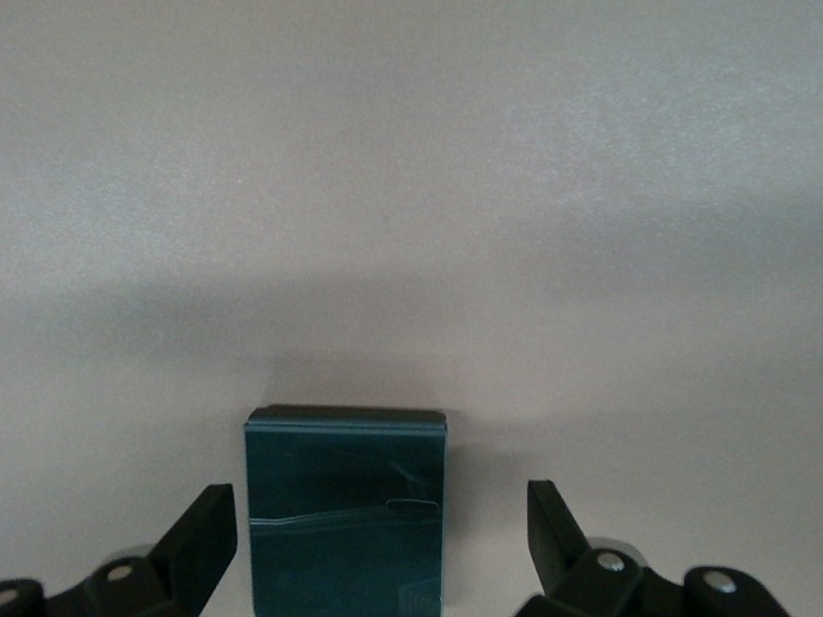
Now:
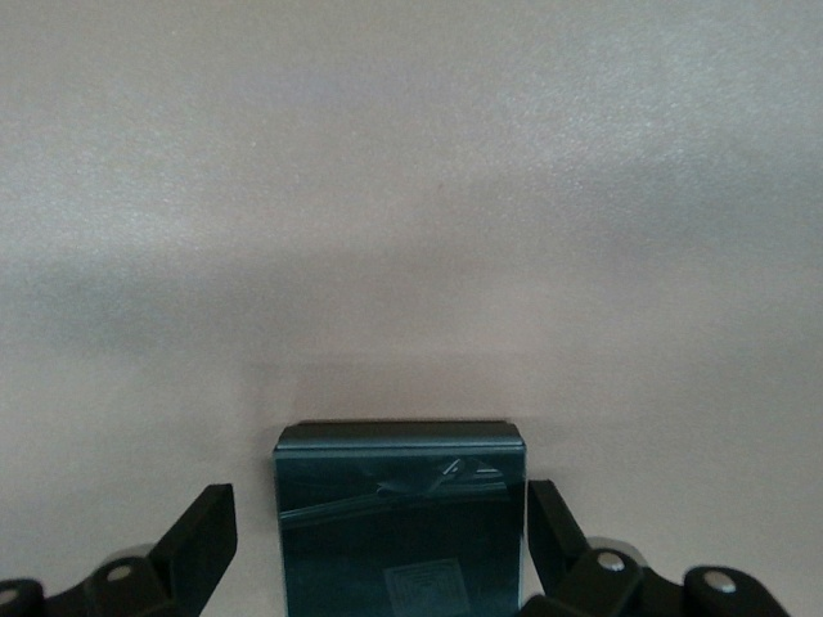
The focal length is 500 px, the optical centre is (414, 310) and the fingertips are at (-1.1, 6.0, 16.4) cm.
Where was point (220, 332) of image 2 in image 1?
[208, 329]
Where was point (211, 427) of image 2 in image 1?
[196, 409]
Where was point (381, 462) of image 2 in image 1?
[334, 440]
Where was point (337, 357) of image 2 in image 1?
[301, 353]
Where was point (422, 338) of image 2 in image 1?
[372, 340]
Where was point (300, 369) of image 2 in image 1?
[271, 362]
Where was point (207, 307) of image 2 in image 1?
[199, 309]
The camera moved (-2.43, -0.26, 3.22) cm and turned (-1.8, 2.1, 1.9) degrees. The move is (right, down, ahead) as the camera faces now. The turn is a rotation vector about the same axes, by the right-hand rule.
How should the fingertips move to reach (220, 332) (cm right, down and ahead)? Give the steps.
Match in image 1: (208, 329)
Lens distortion: small
Corrected for the turn = (208, 329) rotated by (1.8, -2.1, -1.9) degrees = (187, 321)
Parallax in x = 187 - 220 = -33 px
Pixels from centre = 187 - 414 = -227 px
Depth = (focal length * move right - pixels from centre * move ahead) / parallax = (500 * (-2.43) - (-227) * 3.22) / (-33) = (-1215 - (-730.94)) / (-33) = -484.06 / (-33) = 14.7 cm
Right of the camera = (x - centre x) * depth / focal length = (220 - 414) * 14.7 / 500 = -5.7 cm
Down from the camera = (y - centre y) * depth / focal length = (332 - 310) * 14.7 / 500 = 0.6 cm
From the fingertips = (right, down, depth) - fingertips = (-5.7, 0.6, 14.7) - (-1.1, 6.0, 16.4) = (-4.6, -5.4, -1.7) cm
Between the fingers? no
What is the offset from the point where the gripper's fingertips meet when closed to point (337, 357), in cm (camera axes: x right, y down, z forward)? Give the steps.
Match in image 1: (301, 353)
Lens distortion: small
Corrected for the turn = (301, 353) rotated by (1.8, -2.1, -1.9) degrees = (283, 342)
Parallax in x = 283 - 337 = -54 px
Pixels from centre = 283 - 414 = -131 px
Depth = (focal length * move right - pixels from centre * move ahead) / parallax = (500 * (-2.43) - (-131) * 3.22) / (-54) = (-1215 - (-421.82)) / (-54) = -793.18 / (-54) = 14.7 cm
Right of the camera = (x - centre x) * depth / focal length = (337 - 414) * 14.7 / 500 = -2.3 cm
Down from the camera = (y - centre y) * depth / focal length = (357 - 310) * 14.7 / 500 = 1.4 cm
From the fingertips = (right, down, depth) - fingertips = (-2.3, 1.4, 14.7) - (-1.1, 6.0, 16.4) = (-1.2, -4.6, -1.7) cm
Between the fingers? no
